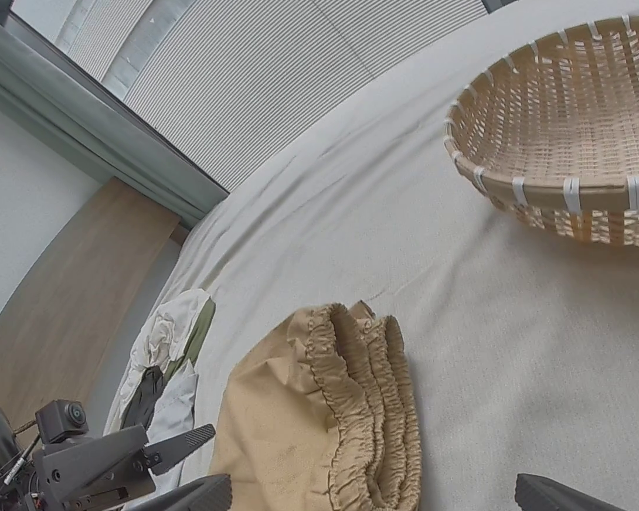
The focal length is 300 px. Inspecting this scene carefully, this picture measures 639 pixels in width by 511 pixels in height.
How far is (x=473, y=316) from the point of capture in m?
0.195

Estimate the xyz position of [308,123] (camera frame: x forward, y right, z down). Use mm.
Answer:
(1249, -56, -539)

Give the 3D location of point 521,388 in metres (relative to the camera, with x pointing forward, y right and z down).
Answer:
(0.139, 0.116, 0.073)

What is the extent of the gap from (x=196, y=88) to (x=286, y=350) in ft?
4.332

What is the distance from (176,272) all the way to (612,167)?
1.259 m

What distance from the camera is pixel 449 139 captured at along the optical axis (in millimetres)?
222

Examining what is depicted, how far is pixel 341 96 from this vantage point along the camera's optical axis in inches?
45.81

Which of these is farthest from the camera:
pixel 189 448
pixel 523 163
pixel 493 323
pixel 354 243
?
pixel 354 243

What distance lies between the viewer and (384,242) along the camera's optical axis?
0.331 meters

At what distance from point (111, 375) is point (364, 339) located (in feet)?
3.546

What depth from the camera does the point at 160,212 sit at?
1.425 meters

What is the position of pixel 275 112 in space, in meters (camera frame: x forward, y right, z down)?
(1.237, -0.186, -0.583)

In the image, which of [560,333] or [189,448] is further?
[189,448]

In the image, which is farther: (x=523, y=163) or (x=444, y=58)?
(x=444, y=58)

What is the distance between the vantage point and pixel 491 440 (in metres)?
0.133

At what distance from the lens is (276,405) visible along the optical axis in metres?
0.231

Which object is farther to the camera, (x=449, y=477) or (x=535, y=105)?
(x=535, y=105)

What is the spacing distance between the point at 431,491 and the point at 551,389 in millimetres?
95

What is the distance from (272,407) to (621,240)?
10.81 inches

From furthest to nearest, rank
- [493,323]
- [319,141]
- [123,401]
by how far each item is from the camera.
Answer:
[319,141]
[123,401]
[493,323]

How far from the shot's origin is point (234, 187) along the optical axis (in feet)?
4.783

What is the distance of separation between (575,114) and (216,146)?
4.470 feet

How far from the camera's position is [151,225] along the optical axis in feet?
4.423
